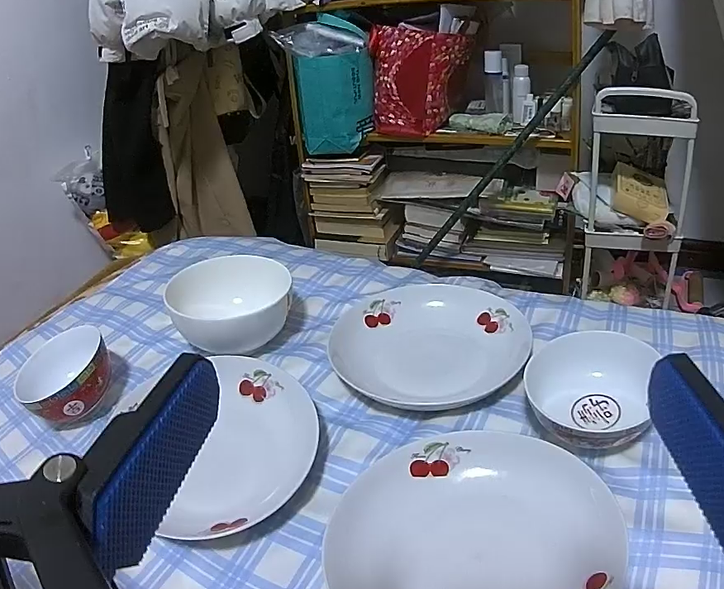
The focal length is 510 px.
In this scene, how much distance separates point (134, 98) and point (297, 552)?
113.3 centimetres

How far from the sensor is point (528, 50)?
109.7 cm

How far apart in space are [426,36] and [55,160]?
1038mm

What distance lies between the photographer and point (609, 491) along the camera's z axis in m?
0.289

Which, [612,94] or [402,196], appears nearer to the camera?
[612,94]

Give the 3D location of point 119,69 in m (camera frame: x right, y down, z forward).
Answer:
(-0.614, -0.512, 1.061)

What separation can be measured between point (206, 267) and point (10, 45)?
104.9 cm

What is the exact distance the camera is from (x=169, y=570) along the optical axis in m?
0.305

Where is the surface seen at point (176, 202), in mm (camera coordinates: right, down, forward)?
(-498, -227, 1281)

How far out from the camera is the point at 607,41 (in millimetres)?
826

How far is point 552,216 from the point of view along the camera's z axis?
1.097 meters

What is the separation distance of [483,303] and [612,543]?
0.969 ft

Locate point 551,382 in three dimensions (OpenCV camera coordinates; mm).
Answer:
(153, 76, 397)

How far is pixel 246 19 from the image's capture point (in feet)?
3.207

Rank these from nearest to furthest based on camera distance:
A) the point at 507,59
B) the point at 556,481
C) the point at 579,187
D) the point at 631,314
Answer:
the point at 556,481
the point at 631,314
the point at 579,187
the point at 507,59

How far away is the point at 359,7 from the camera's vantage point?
1.031 meters

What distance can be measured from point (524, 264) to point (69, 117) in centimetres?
127.7

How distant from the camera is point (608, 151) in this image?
3.307ft

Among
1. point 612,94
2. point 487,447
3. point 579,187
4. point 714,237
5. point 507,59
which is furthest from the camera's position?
point 714,237

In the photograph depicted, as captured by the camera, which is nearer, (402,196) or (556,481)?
(556,481)

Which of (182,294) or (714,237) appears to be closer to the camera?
(182,294)

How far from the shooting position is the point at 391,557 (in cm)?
31.1

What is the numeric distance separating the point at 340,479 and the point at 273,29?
1.067 m
